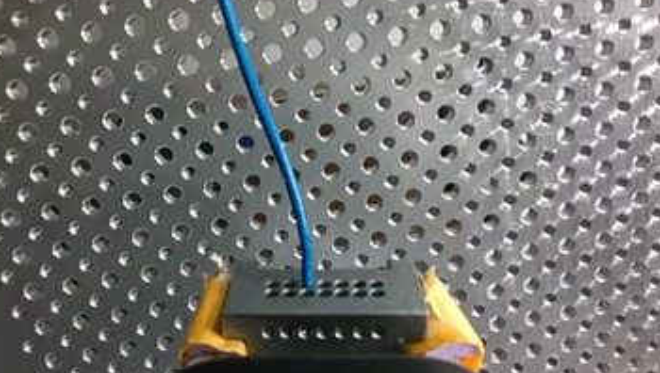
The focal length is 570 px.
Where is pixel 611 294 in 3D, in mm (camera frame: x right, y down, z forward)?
(157, 61, 320)

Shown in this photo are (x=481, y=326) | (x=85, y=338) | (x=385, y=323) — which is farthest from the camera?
(x=481, y=326)

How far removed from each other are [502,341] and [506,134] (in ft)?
0.387

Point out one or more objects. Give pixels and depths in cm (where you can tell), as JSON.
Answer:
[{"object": "black connector", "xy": [325, 306], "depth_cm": 12.1}, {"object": "perforated counter", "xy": [525, 162], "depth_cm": 29.7}, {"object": "blue cable", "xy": [263, 115]}]

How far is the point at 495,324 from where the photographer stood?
12.65 inches

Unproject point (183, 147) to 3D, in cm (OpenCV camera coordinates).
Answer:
(-7.2, -1.9, 27.8)

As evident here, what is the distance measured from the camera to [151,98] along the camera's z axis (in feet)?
0.891

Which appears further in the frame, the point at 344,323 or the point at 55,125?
the point at 55,125

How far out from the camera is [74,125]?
0.897ft

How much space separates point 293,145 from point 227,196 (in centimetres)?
4.2

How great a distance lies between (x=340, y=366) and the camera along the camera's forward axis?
0.087 meters

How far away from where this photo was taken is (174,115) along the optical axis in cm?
27.4

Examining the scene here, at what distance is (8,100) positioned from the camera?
0.266 m

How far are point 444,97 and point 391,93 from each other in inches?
1.04

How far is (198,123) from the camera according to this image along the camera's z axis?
0.276 meters

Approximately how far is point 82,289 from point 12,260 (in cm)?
3.6

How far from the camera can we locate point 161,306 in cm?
30.0

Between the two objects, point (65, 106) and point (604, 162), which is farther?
point (604, 162)
